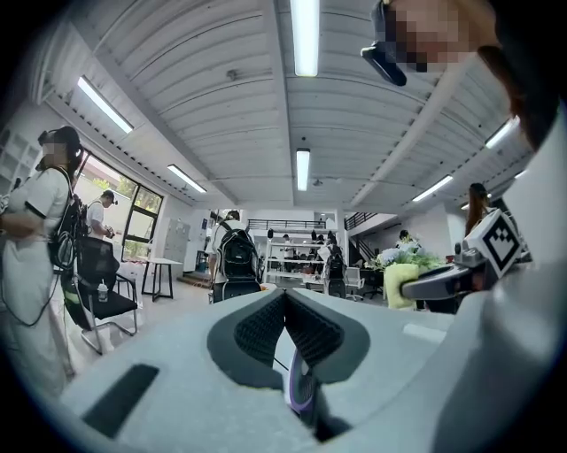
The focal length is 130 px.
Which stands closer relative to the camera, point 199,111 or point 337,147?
point 199,111

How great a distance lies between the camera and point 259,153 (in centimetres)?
231.5

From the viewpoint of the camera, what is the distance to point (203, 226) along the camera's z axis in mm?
4783

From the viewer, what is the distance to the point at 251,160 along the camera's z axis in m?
2.507

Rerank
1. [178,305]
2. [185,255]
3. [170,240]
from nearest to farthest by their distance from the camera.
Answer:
[178,305] < [170,240] < [185,255]

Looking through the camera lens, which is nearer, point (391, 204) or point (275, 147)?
point (275, 147)

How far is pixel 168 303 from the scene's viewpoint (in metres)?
1.785

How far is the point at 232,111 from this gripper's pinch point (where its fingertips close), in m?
2.214

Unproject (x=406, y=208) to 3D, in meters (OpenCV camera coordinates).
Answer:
(4.186, -0.495, 3.628)

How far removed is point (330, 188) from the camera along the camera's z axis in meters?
3.417

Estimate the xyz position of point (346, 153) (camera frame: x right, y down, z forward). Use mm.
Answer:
(1146, -1264, 2145)

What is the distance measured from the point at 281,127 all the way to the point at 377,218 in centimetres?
470.3

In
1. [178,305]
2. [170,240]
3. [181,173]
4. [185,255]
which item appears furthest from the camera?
[185,255]

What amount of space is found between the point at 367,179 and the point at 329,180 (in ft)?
2.990

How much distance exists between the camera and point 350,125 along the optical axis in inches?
62.22

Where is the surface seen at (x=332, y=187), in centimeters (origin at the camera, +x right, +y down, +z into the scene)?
(127.3, -93.3, 331.1)

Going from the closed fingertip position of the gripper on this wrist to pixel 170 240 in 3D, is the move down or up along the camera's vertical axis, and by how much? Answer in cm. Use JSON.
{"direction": "down", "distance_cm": 45.8}

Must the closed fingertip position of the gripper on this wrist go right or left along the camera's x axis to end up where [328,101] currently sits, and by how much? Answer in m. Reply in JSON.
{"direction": "right", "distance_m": 0.551}

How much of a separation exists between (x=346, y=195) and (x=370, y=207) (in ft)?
3.388

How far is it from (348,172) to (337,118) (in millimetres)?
1403

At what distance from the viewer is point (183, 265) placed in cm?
373.1

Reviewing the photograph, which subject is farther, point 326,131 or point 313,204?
point 313,204

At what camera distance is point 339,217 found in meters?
4.016

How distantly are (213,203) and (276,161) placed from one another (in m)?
3.137

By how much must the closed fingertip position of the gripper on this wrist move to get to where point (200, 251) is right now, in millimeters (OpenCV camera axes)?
(-3221, 1070, 4532)

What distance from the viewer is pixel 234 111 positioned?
1.475 meters

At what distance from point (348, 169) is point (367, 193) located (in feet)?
3.492
